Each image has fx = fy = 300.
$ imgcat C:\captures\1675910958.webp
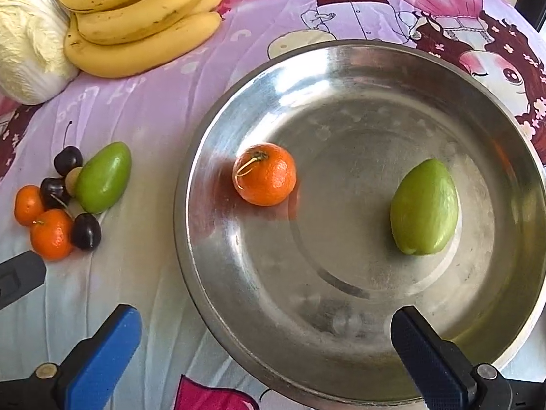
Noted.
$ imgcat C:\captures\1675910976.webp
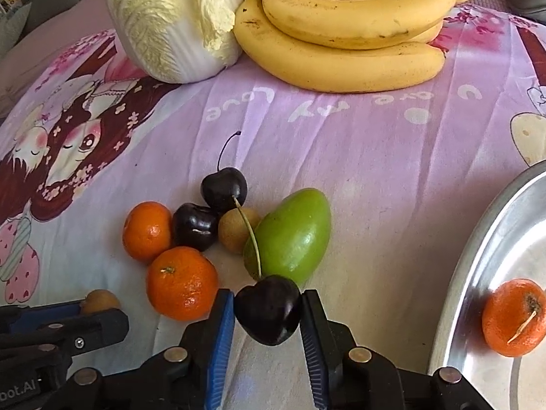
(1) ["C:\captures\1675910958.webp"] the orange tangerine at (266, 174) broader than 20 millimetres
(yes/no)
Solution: Yes.
